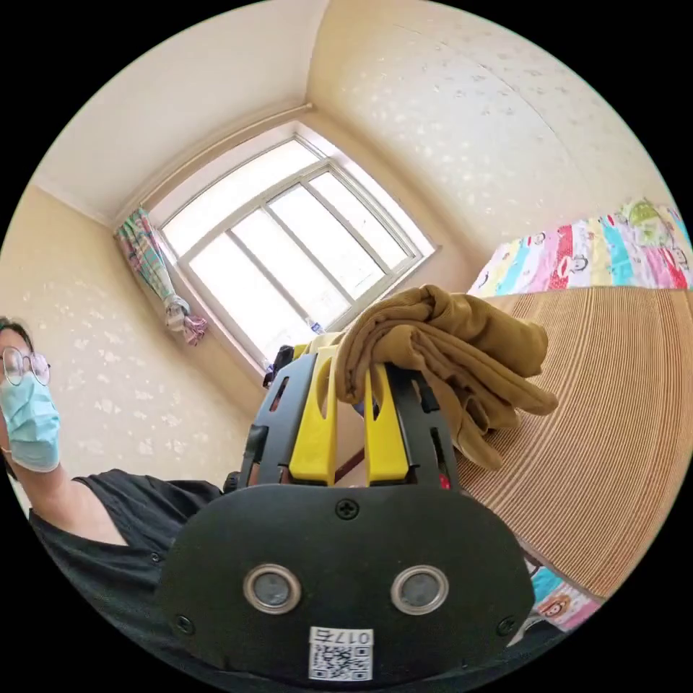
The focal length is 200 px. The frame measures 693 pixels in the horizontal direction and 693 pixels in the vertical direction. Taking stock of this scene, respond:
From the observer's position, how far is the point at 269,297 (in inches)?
63.18

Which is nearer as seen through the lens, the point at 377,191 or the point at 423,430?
the point at 423,430

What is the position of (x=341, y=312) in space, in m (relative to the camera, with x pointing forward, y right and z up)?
(1.728, -0.029, 0.354)

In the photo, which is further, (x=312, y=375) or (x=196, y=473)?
(x=196, y=473)

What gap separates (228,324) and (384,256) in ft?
5.099

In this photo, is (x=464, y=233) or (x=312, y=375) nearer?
(x=312, y=375)

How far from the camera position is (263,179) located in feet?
4.893

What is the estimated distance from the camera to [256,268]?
1.563 m

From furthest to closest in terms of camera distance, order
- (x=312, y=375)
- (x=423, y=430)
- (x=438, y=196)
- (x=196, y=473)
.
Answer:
(x=438, y=196) → (x=196, y=473) → (x=312, y=375) → (x=423, y=430)

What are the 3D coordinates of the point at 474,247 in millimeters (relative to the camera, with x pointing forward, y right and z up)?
(1576, 1273, 1028)

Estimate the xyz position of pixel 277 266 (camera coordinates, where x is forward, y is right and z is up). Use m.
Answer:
(1.601, -0.590, 0.749)

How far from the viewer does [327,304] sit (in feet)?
5.579

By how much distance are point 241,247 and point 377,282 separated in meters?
1.284

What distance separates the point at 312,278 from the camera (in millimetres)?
1666

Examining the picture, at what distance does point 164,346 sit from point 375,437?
1.737m

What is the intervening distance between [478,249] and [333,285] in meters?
1.469

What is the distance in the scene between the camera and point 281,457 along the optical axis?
6.2 cm

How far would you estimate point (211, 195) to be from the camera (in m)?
1.394

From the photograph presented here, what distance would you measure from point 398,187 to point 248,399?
2360mm

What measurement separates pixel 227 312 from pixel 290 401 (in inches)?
69.86

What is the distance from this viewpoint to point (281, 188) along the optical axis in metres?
1.525

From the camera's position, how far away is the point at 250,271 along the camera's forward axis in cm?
155.7

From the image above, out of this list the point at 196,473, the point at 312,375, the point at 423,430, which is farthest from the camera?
the point at 196,473
